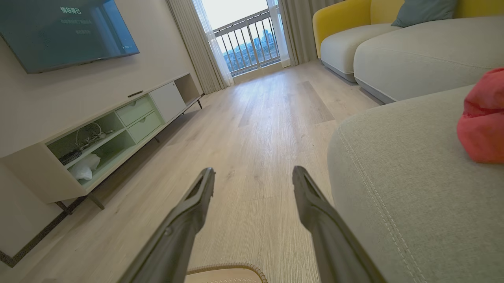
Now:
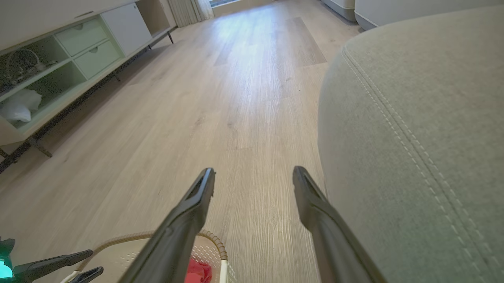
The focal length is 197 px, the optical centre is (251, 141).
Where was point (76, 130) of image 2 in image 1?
[124, 186]
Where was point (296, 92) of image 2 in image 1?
[310, 147]
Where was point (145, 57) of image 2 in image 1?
[178, 121]
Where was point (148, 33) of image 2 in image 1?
[183, 103]
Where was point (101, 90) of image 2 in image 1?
[143, 151]
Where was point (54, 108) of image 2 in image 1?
[109, 168]
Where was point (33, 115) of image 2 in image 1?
[93, 174]
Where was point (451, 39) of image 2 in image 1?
[395, 123]
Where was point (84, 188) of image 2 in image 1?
[134, 236]
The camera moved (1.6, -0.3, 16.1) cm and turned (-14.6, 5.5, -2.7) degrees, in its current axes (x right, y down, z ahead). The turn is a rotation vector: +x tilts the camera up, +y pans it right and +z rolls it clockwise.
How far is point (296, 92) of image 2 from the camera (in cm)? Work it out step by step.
Match in image 1: (310, 147)
Lens distortion: small
With the camera's turn undone = (310, 147) rotated by (14.6, -5.5, 2.7) degrees = (292, 99)
Parallax in y = 99 - 92 = 7 px, too small to triangulate
Depth ≈ 89.4 cm
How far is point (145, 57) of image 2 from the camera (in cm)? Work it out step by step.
Match in image 1: (178, 121)
Lens distortion: small
With the camera's turn undone = (178, 121) rotated by (14.6, -5.5, 2.7) degrees = (152, 61)
Parallax in x = 152 - 145 = 7 px, too small to triangulate
Depth ≈ 213.9 cm
